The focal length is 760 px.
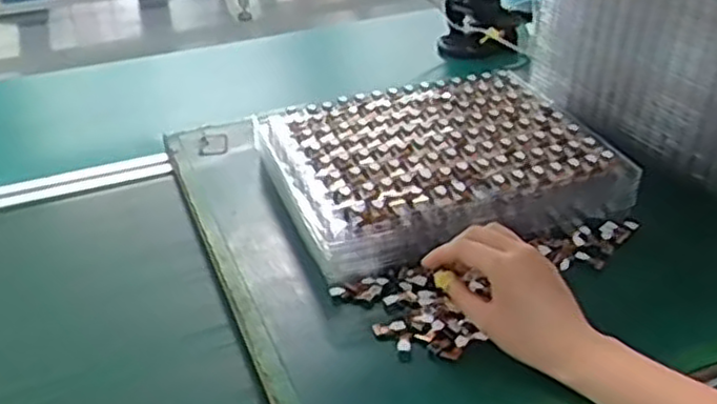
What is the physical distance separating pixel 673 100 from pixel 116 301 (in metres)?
0.522

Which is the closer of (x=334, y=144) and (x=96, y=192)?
(x=334, y=144)

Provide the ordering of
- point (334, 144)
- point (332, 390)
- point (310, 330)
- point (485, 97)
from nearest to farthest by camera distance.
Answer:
point (332, 390) < point (310, 330) < point (334, 144) < point (485, 97)

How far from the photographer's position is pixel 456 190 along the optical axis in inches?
24.50

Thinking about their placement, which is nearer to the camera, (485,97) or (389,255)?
(389,255)

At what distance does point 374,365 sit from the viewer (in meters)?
0.532

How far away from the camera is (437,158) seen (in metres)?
0.665

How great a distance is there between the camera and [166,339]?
0.583 meters

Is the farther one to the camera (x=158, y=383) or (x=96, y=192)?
(x=96, y=192)

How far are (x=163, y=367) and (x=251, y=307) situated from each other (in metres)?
0.077

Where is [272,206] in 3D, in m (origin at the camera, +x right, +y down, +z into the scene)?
(-0.079, 0.004, 0.702)

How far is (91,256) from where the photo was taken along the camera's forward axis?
0.679 meters

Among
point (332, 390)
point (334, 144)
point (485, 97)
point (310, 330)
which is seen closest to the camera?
point (332, 390)

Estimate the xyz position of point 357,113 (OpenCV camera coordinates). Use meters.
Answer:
(-0.001, -0.086, 0.737)

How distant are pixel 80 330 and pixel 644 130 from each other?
53.8 cm

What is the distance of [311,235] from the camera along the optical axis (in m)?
0.610

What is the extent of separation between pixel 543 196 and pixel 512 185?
0.029 metres

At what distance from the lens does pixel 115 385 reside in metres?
0.546

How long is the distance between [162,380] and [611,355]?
0.311 m

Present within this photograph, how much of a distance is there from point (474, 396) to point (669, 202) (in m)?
0.289

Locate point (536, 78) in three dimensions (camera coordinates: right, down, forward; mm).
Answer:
(194, -134, 827)

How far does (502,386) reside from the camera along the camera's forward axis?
50.7cm

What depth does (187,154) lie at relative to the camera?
2.593 feet
